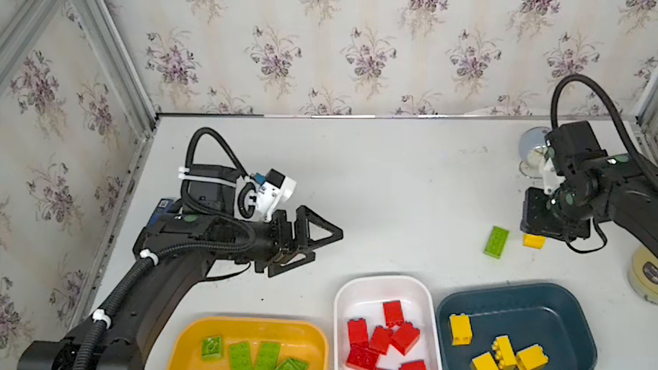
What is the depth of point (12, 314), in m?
0.82
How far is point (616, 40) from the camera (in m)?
1.15
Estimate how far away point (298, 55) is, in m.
1.18
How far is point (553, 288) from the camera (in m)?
0.89
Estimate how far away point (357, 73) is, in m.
1.21
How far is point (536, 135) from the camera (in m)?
1.09
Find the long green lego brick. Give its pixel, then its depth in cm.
(241, 353), 86.6 cm
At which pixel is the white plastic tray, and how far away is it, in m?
(389, 327), 0.899 m
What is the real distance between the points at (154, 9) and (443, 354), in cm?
90.1
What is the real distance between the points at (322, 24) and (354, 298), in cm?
58.6
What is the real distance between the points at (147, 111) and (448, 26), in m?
0.72
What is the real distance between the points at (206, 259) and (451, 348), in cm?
45.5
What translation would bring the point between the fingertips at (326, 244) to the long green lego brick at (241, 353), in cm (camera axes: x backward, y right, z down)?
-5.0, -14.5, 18.7
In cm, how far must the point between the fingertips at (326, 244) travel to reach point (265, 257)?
10.7
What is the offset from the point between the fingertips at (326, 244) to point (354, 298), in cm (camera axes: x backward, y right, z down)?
-8.2, 3.9, 10.4
